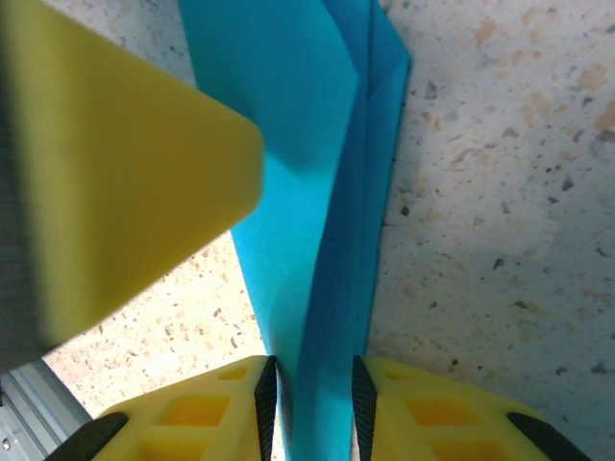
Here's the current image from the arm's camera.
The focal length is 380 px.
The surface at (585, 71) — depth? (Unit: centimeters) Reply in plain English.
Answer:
The z-distance from the camera to the surface at (585, 71) is 6.3 centimeters.
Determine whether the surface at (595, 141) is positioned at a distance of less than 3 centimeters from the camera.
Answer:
No
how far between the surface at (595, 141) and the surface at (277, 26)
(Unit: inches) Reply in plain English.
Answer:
The vector from the surface at (595, 141) to the surface at (277, 26) has a length of 2.7 inches.
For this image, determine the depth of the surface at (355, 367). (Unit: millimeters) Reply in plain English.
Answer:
The camera is separated from the surface at (355, 367) by 87 millimeters.
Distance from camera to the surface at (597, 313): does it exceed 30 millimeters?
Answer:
Yes
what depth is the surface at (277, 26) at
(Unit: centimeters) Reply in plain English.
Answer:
The z-distance from the camera to the surface at (277, 26) is 8.6 centimeters.
